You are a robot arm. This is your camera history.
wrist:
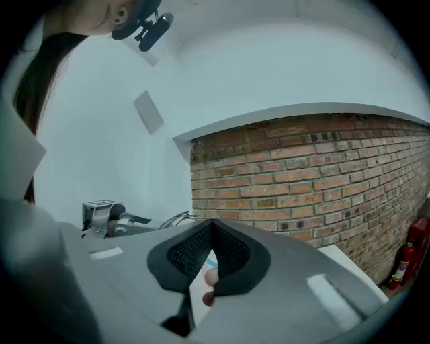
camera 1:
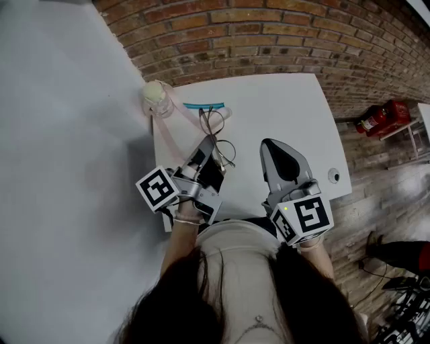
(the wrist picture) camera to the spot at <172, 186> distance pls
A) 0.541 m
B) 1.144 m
A
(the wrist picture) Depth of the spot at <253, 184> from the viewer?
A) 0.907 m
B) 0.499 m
B
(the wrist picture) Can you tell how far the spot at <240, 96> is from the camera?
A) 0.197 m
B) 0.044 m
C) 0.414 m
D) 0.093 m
C
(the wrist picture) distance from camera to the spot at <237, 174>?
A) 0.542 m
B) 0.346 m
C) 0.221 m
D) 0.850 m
A
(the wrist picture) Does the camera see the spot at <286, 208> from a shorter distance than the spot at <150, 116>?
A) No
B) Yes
B
